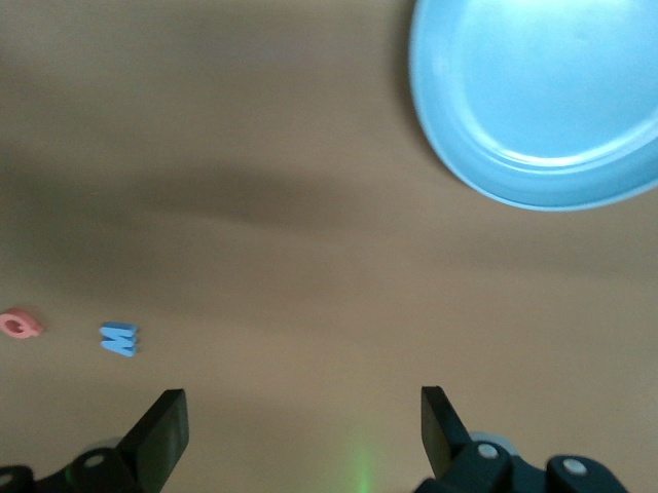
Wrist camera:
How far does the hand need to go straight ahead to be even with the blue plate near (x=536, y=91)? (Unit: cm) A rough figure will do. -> About 9 centimeters.
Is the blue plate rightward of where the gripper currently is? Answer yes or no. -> Yes.
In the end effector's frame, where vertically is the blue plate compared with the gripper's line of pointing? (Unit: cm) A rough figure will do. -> Up: 15 centimeters.
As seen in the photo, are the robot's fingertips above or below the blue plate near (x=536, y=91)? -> Below.
